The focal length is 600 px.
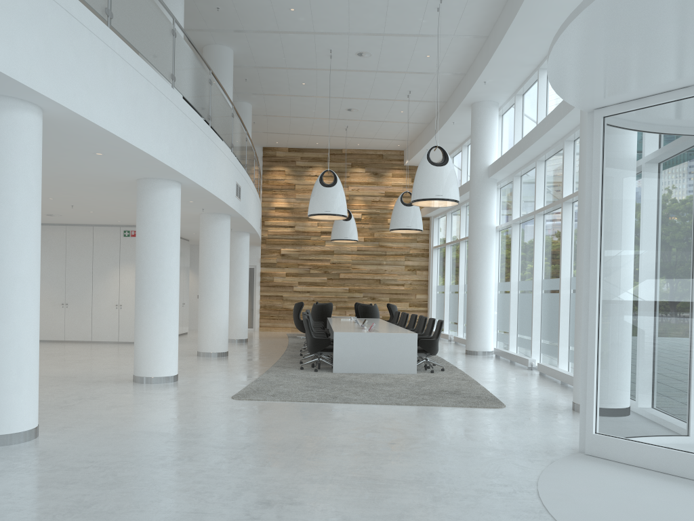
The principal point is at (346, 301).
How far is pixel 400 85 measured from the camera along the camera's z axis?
15.1 m

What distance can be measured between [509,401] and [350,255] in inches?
563

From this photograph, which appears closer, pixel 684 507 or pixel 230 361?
pixel 684 507

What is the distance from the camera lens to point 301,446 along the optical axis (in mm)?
5546

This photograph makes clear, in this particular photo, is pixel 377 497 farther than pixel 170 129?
No

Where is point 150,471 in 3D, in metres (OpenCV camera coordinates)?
(-1.53, 1.32, 4.70)

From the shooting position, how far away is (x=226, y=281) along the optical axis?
13.1 m

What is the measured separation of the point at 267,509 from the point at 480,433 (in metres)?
2.98

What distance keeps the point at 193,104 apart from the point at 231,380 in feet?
14.3

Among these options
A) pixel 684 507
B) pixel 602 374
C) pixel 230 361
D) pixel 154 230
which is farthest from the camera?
pixel 230 361

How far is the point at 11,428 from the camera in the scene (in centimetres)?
539

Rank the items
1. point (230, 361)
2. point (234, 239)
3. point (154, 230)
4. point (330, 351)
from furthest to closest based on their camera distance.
point (234, 239), point (230, 361), point (330, 351), point (154, 230)

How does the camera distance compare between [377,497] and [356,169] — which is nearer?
[377,497]

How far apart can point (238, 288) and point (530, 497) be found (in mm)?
13320

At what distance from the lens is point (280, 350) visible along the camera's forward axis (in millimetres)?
14823

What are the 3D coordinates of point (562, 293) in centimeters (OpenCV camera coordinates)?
(382, -16, 1068)

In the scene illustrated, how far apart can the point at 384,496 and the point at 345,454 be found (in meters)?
1.14

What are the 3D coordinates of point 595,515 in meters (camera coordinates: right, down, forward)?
(1.62, 1.39, 3.93)

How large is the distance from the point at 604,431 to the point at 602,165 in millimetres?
2377

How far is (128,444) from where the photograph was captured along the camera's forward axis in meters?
5.51

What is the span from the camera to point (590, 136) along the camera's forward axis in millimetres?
5497

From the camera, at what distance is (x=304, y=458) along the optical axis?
514 centimetres

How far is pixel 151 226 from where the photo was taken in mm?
9051
